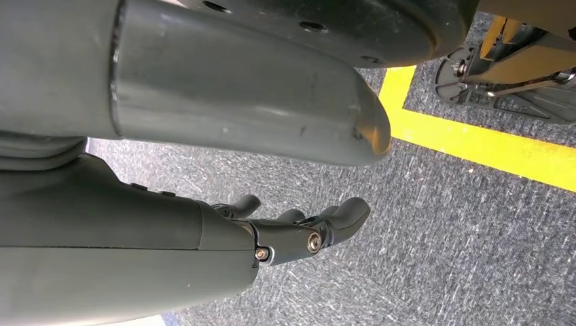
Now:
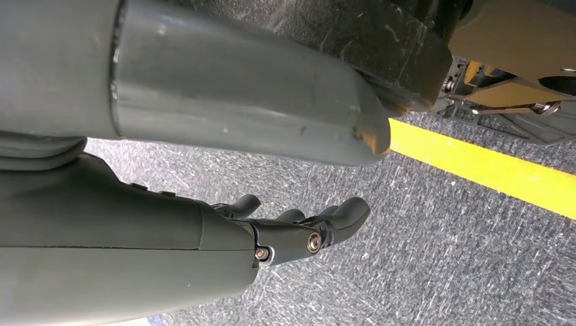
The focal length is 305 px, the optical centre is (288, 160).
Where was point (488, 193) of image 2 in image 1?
[509, 178]
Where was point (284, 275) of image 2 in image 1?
[300, 274]
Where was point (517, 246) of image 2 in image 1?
[544, 232]
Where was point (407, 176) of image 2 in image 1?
[422, 166]
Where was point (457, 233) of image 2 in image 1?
[478, 222]
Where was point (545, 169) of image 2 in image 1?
[569, 150]
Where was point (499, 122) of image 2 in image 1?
[517, 104]
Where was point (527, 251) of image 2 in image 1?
[555, 237]
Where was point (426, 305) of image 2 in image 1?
[449, 298]
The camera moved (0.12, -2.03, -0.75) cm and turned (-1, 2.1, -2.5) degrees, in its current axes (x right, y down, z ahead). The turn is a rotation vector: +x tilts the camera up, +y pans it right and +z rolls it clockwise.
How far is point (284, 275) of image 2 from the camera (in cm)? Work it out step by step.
Same point in image 1: (300, 274)
Lens distortion: small
Without the rotation = (300, 274) rotated by (1, -2.1, 2.5) degrees = (284, 268)
Disparity in y = 268 - 275 = -7 px, too small to triangulate
Estimated depth: about 77.9 cm
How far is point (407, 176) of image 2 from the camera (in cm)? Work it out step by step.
Same point in image 1: (422, 166)
Lens distortion: small
Without the rotation = (422, 166) rotated by (1, -2.1, 2.5) degrees = (409, 166)
Disparity in y = 166 - 176 = -10 px
Pixels from centre = 166 - 160 = 6 px
Depth = (focal length * move down - pixels from centre * move ahead) / disparity = (305 * (-2.03) - 6 * (-0.75)) / (-10) = (-619.15 - (-4.5)) / (-10) = -614.65 / (-10) = 61.5 cm
